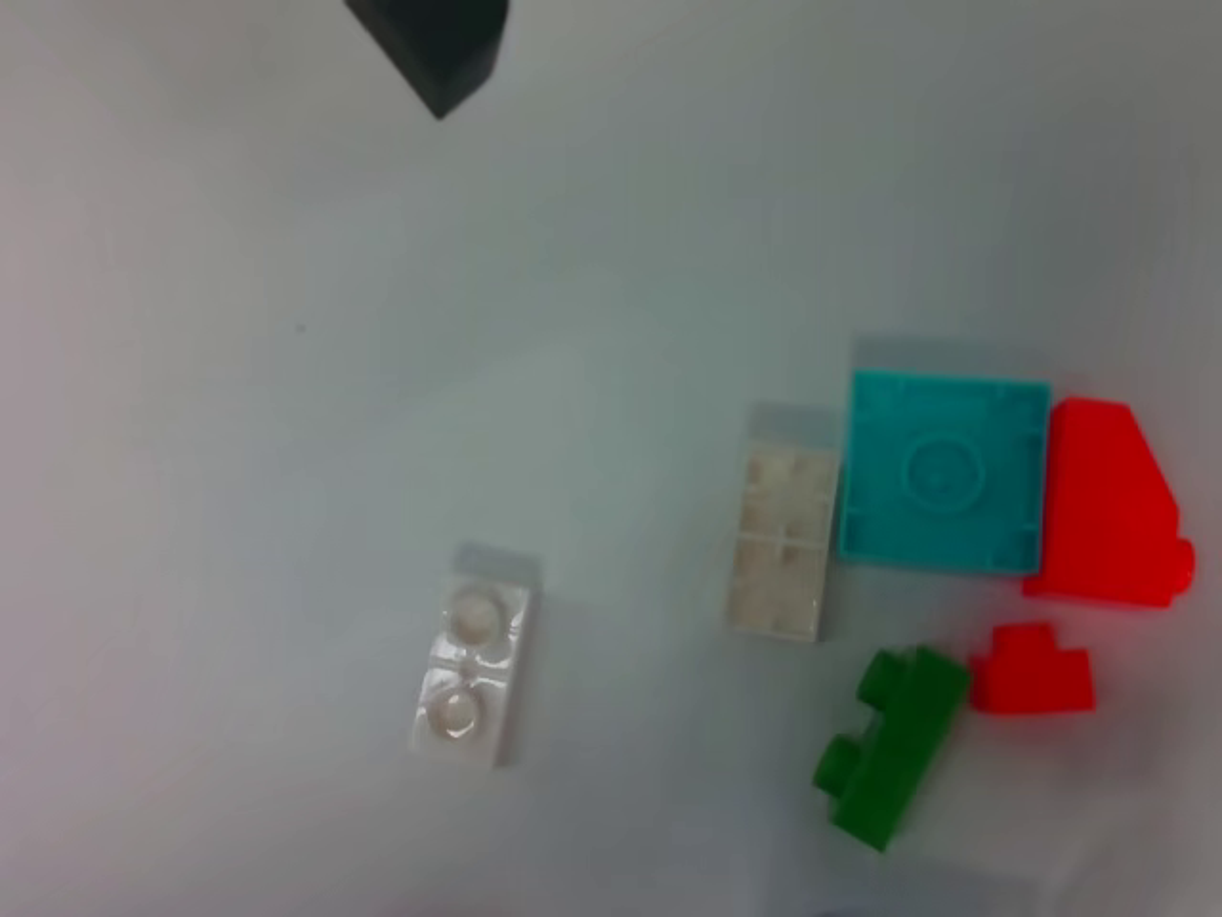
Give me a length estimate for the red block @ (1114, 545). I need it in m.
My estimate is 0.029 m.
